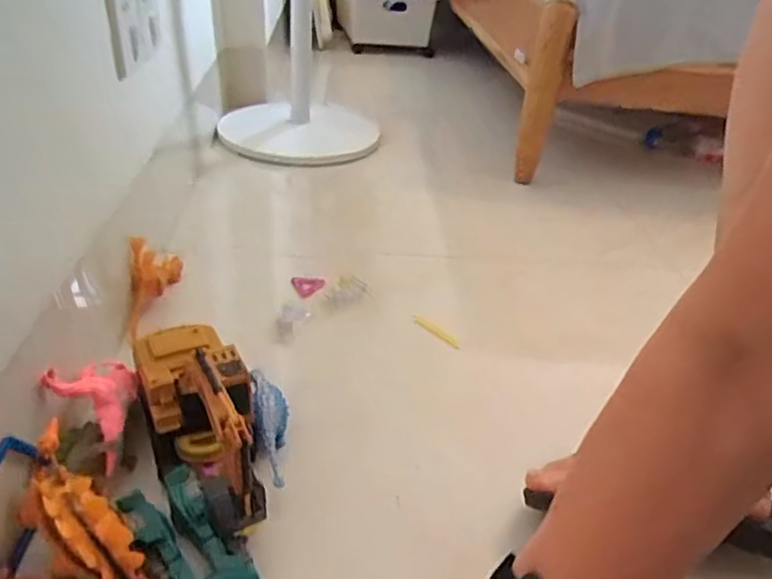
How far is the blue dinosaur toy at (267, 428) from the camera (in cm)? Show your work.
Edge pixels: (270, 380), (274, 486)
True size ≈ 10.0 cm
Size in pixels = sqrt((274 - 270)^2 + (486 - 380)^2) = 106 px
Focal length ≈ 600 px
Depth = focal length * true size / size in pixels = 600 * 10.0 / 106 = 56.6 cm
